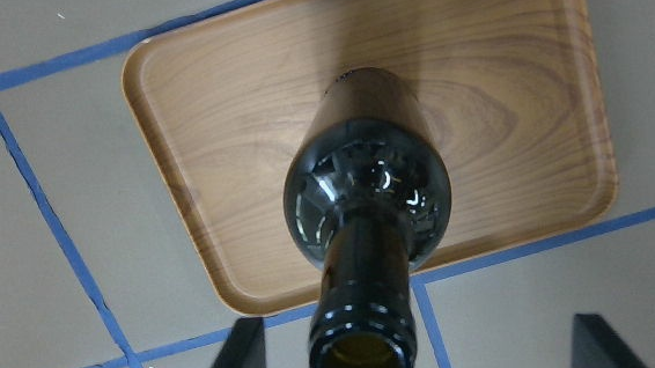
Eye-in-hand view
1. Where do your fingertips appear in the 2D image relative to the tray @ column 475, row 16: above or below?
In the 2D image, the fingertips are below the tray @ column 475, row 16.
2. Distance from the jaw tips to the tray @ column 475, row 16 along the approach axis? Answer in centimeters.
Something like 21.0 centimeters.
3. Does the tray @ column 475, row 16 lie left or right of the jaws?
The answer is right.
